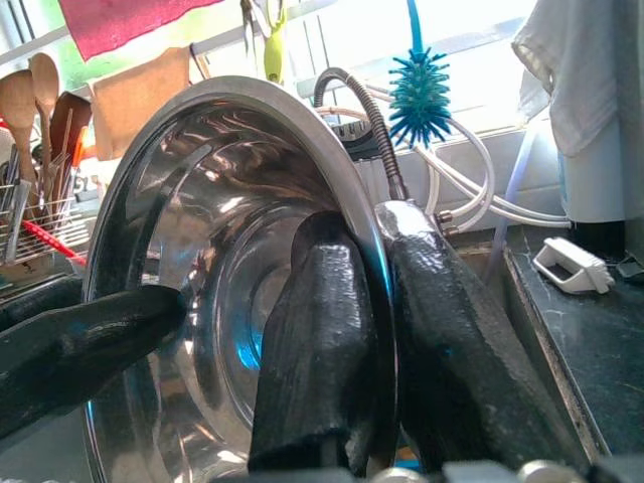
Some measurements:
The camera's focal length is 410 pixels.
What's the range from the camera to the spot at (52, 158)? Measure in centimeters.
69.3 centimeters

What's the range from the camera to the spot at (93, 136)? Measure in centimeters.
71.7 centimeters

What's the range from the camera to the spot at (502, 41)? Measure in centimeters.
49.4 centimeters

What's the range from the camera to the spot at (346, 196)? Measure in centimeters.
7.6 centimeters

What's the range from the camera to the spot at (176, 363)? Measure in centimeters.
16.9 centimeters

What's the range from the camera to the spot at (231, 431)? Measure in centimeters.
15.8 centimeters

